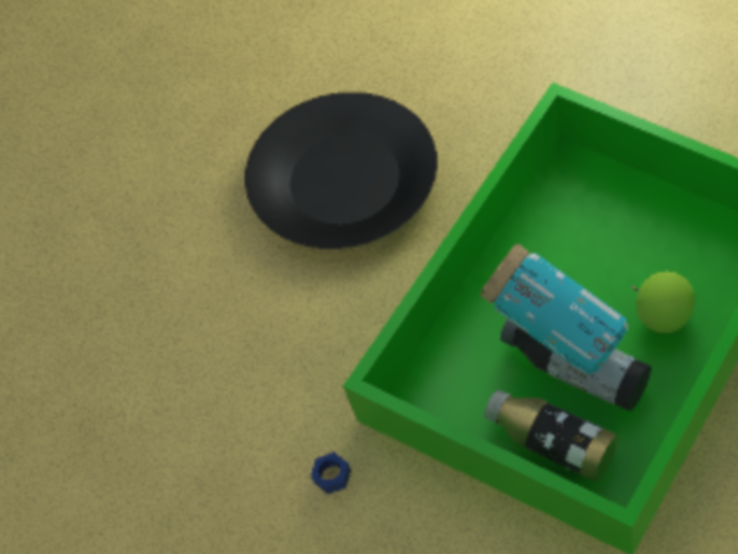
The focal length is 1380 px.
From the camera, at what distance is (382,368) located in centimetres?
131.9

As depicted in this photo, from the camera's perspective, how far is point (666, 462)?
1.191m

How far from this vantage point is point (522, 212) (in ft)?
4.727

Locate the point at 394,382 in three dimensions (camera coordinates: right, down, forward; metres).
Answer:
(0.025, 0.104, 1.358)

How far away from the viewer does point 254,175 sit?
1499 millimetres

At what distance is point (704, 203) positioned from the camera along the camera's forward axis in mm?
1410

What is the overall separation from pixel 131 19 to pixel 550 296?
689 mm

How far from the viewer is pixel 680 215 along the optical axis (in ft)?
4.617

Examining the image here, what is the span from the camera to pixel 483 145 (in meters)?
1.498

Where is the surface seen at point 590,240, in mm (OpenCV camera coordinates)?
(227, -38, 1409)

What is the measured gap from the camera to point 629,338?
1.342 m

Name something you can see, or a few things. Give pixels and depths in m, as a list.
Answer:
- bottle (555, 434): 1.252 m
- jar (555, 310): 1.229 m

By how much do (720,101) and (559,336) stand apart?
16.09 inches

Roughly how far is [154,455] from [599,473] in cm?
42.8
